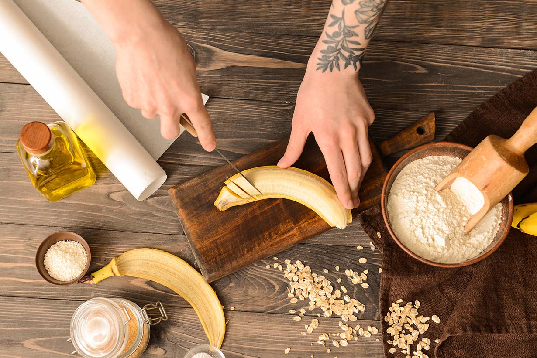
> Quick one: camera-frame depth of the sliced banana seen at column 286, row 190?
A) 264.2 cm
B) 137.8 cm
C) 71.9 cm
C
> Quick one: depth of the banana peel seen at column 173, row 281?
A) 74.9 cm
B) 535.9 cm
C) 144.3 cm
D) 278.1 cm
A
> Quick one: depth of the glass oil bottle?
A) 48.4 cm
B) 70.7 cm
B
